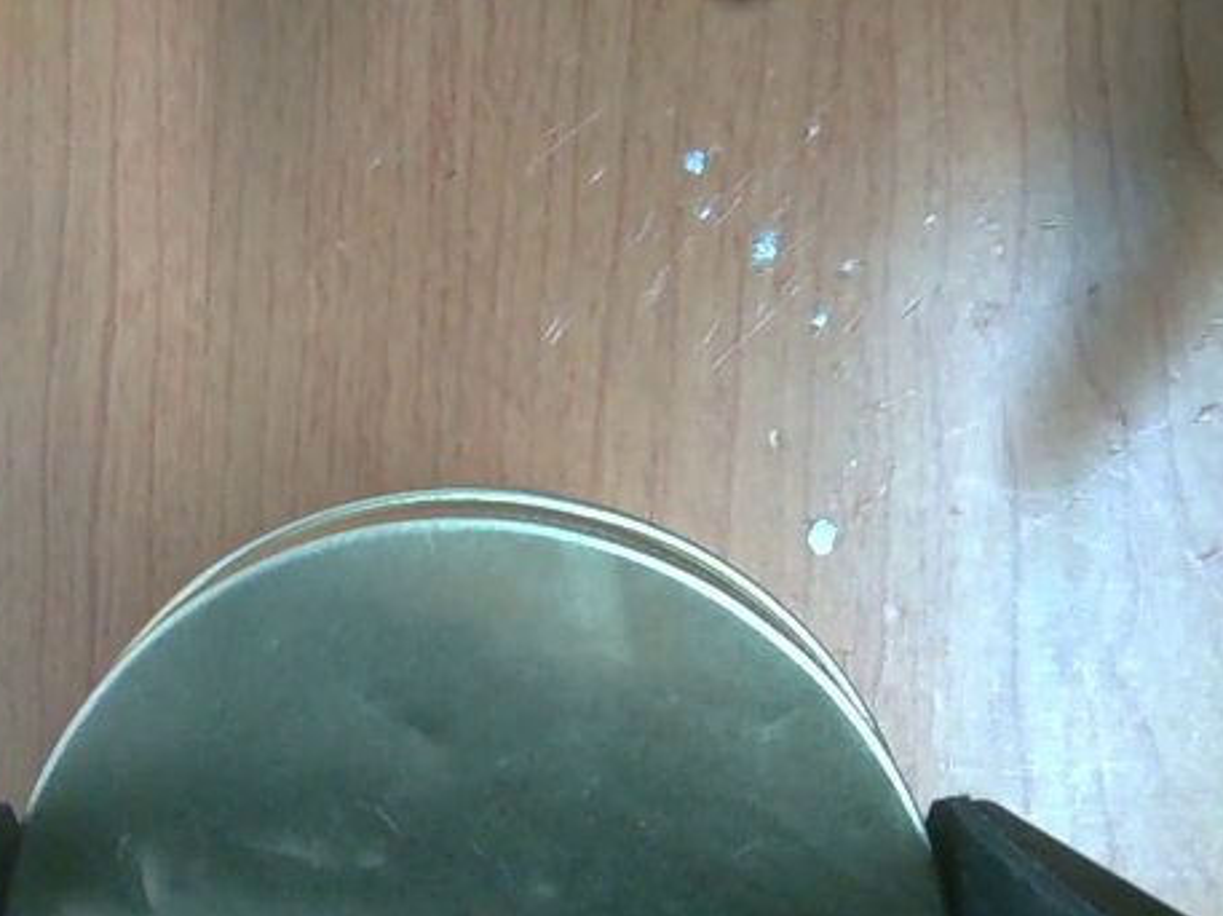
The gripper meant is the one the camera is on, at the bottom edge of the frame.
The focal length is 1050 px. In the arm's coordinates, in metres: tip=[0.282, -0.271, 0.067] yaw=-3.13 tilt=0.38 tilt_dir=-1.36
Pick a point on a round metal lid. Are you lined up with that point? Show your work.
Round metal lid: pixel (469, 818)
Where the gripper would land: (471, 873)
Offset right in the image ≈ 0.000 m
Offset up in the image ≈ 0.008 m
Image right, in the arm's axes = (cos(yaw), sin(yaw)) = (cos(-3.13), sin(-3.13)) = (-1.000, -0.012)
Image up, in the arm's axes = (-sin(yaw), cos(yaw)) = (0.012, -1.000)
Move = offset right × image right + offset up × image up = 0.000 × (-1.000, -0.012) + 0.008 × (0.012, -1.000) = (0.000, -0.008) m
Target = tip + move = (0.282, -0.271) + (0.000, -0.008) = (0.282, -0.279) m
Distance to move = √(0.000² + (-0.008)²) = 0.008 m
Lined up (within 0.02 m)? 0.008 < 0.02, so yes
